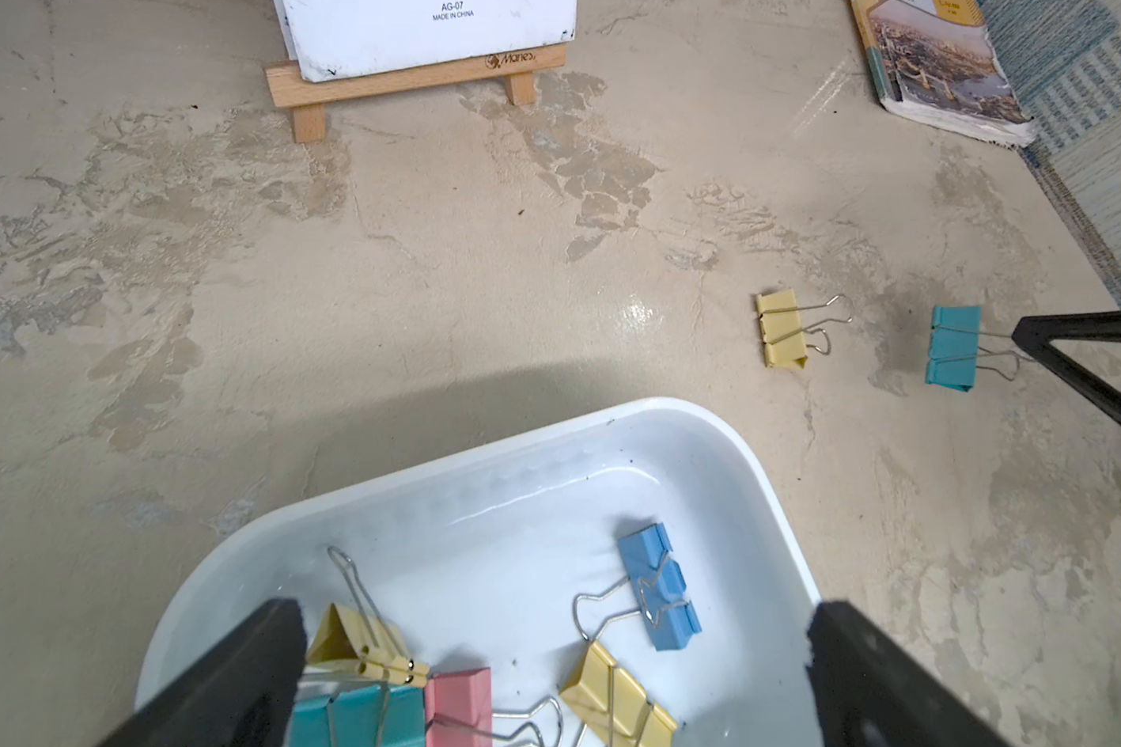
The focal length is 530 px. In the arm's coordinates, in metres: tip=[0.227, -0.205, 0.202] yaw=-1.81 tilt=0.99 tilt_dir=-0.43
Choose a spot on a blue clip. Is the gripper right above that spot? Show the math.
Blue clip: at (658, 587)
Spot straight below the gripper: (457, 626)
Offset right in the picture: about 0.092 m
Offset up in the picture: about 0.015 m
Picture right, in the arm's axes = (cos(yaw), sin(yaw)) = (cos(-1.81), sin(-1.81)) = (-0.237, -0.972)
Picture up, in the arm's axes = (-sin(yaw), cos(yaw)) = (0.972, -0.237)
Move = offset right * picture right + offset up * picture up = 0.092 * (-0.237, -0.972) + 0.015 * (0.972, -0.237) = (-0.007, -0.093) m
Goal = tip + move = (0.227, -0.205) + (-0.007, -0.093) = (0.220, -0.298) m
Distance to move = sqrt((-0.007)^2 + (-0.093)^2) = 0.093 m
Lined up (within 0.02 m)? 0.093 >= 0.02, so no
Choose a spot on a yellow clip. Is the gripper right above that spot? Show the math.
Yellow clip: at (620, 710)
Spot straight below the gripper: (457, 626)
Offset right in the picture: about 0.071 m
Offset up in the picture: about -0.030 m
Picture right, in the arm's axes = (cos(yaw), sin(yaw)) = (cos(-1.81), sin(-1.81)) = (-0.237, -0.972)
Picture up, in the arm's axes = (-sin(yaw), cos(yaw)) = (0.972, -0.237)
Move = offset right * picture right + offset up * picture up = 0.071 * (-0.237, -0.972) + (-0.030) * (0.972, -0.237) = (-0.046, -0.062) m
Goal = tip + move = (0.227, -0.205) + (-0.046, -0.062) = (0.181, -0.267) m
Distance to move = sqrt((-0.046)^2 + (-0.062)^2) = 0.077 m
Lined up (within 0.02 m)? 0.077 >= 0.02, so no
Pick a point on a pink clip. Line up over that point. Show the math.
Pink clip: at (459, 727)
Spot straight below the gripper: (457, 626)
Offset right in the picture: about 0.002 m
Offset up in the picture: about -0.034 m
Picture right, in the arm's axes = (cos(yaw), sin(yaw)) = (cos(-1.81), sin(-1.81)) = (-0.237, -0.972)
Picture up, in the arm's axes = (-sin(yaw), cos(yaw)) = (0.972, -0.237)
Move = offset right * picture right + offset up * picture up = 0.002 * (-0.237, -0.972) + (-0.034) * (0.972, -0.237) = (-0.034, 0.006) m
Goal = tip + move = (0.227, -0.205) + (-0.034, 0.006) = (0.193, -0.199) m
Distance to move = sqrt((-0.034)^2 + 0.006^2) = 0.035 m
Already lined up (within 0.02 m)? 0.035 >= 0.02, so no
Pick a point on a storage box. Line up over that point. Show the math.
Storage box: at (648, 411)
Spot straight below the gripper: (457, 626)
Offset right in the picture: about 0.072 m
Offset up in the picture: about 0.081 m
Picture right, in the arm's axes = (cos(yaw), sin(yaw)) = (cos(-1.81), sin(-1.81)) = (-0.237, -0.972)
Picture up, in the arm's axes = (-sin(yaw), cos(yaw)) = (0.972, -0.237)
Move = offset right * picture right + offset up * picture up = 0.072 * (-0.237, -0.972) + 0.081 * (0.972, -0.237) = (0.062, -0.089) m
Goal = tip + move = (0.227, -0.205) + (0.062, -0.089) = (0.289, -0.294) m
Distance to move = sqrt(0.062^2 + (-0.089)^2) = 0.108 m
Already lined up (within 0.02 m)? 0.108 >= 0.02, so no
